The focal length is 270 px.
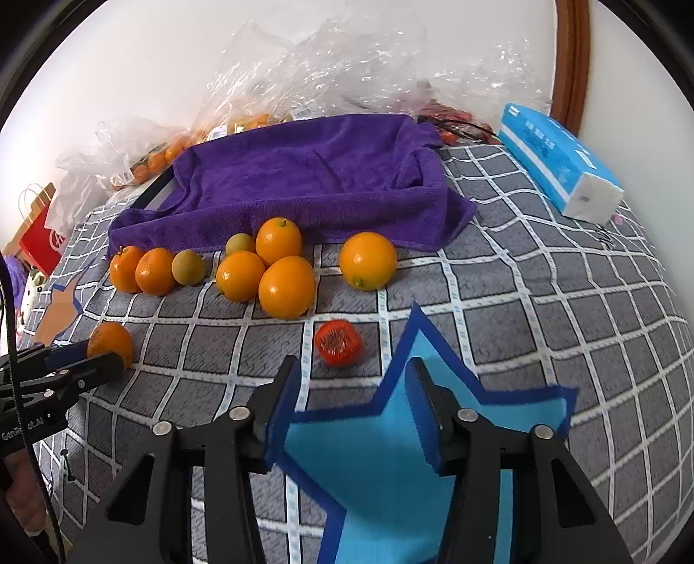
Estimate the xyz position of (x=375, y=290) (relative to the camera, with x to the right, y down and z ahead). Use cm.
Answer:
(1.4, -0.2, 15.7)

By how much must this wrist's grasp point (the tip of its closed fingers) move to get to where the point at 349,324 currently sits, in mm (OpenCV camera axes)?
(-2, -22, 3)

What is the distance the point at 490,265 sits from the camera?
15.2 centimetres

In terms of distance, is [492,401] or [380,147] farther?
[380,147]

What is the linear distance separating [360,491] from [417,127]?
1.034ft

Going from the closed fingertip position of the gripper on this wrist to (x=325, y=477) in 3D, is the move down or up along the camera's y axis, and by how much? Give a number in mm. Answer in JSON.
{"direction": "down", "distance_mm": 41}

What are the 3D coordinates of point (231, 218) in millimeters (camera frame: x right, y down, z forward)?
(-87, -55, 174)

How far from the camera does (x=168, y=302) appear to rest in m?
0.171

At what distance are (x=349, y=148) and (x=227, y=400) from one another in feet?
0.892

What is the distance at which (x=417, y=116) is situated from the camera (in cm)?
28.6

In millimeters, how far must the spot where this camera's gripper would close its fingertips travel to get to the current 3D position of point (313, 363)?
21

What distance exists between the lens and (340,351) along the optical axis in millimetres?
125

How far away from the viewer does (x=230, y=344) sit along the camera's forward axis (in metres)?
0.145

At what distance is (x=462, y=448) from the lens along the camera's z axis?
0.063 metres

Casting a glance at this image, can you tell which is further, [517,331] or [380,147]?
[380,147]

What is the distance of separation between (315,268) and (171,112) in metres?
0.555

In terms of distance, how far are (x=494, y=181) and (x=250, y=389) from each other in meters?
0.267

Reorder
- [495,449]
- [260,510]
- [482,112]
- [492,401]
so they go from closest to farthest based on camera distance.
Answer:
[495,449] → [260,510] → [492,401] → [482,112]

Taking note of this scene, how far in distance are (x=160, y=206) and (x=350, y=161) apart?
0.238m

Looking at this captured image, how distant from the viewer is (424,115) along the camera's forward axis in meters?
0.294

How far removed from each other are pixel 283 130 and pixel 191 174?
0.138 m

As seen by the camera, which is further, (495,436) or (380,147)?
(380,147)

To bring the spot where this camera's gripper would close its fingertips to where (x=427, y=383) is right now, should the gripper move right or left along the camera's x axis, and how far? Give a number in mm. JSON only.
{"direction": "right", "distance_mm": 26}

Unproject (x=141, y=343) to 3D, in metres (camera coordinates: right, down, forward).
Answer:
(-0.153, 0.036, 0.148)

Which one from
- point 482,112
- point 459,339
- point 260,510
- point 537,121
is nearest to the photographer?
point 260,510

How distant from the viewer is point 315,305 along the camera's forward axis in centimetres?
15.6

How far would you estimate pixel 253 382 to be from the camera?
129 millimetres
